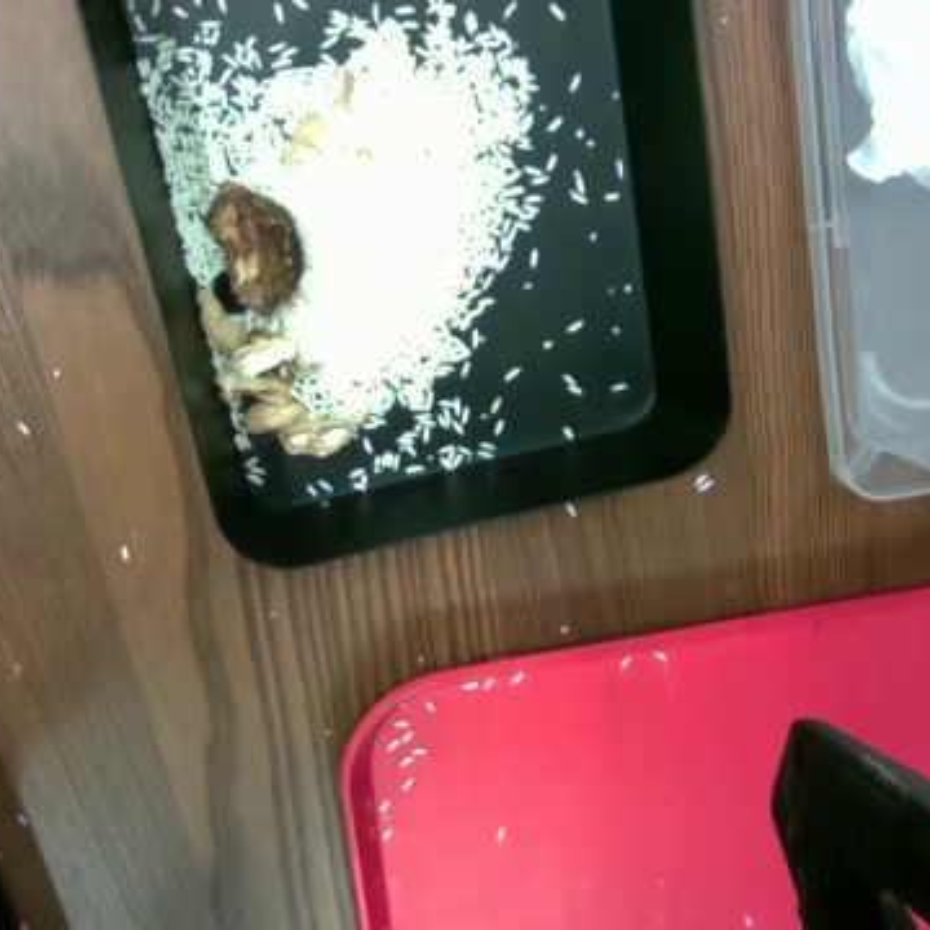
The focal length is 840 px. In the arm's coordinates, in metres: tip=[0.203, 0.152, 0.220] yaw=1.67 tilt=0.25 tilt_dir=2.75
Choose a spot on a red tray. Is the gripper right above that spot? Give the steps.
Red tray: pixel (556, 776)
Spot straight below the gripper: (302, 413)
Gap right in the image ~ 0.113 m
Gap up in the image ~ -0.169 m
Image right, in the arm's axes = (cos(yaw), sin(yaw)) = (cos(1.67), sin(1.67)) = (-0.099, 0.995)
Image up, in the arm's axes = (-sin(yaw), cos(yaw)) = (-0.995, -0.099)
Move = gap right * image right + gap up * image up = 0.113 * (-0.099, 0.995) + (-0.169) * (-0.995, -0.099) = (0.157, 0.129) m
New position = tip + move = (0.203, 0.152) + (0.157, 0.129) = (0.360, 0.281) m
Distance to move = sqrt(0.157**2 + 0.129**2) = 0.203 m
Lined up (within 0.02 m)? 0.203 >= 0.02, so no
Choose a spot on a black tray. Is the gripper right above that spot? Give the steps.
Black tray: pixel (647, 435)
Spot straight below the gripper: (302, 413)
Gap right in the image ~ 0.138 m
Gap up in the image ~ -0.011 m
Image right, in the arm's axes = (cos(yaw), sin(yaw)) = (cos(1.67), sin(1.67)) = (-0.099, 0.995)
Image up, in the arm's axes = (-sin(yaw), cos(yaw)) = (-0.995, -0.099)
Move = gap right * image right + gap up * image up = 0.138 * (-0.099, 0.995) + (-0.011) * (-0.995, -0.099) = (-0.003, 0.138) m
New position = tip + move = (0.203, 0.152) + (-0.003, 0.138) = (0.200, 0.290) m
Distance to move = sqrt((-0.003)**2 + 0.138**2) = 0.138 m
Lined up (within 0.02 m)? 0.138 >= 0.02, so no
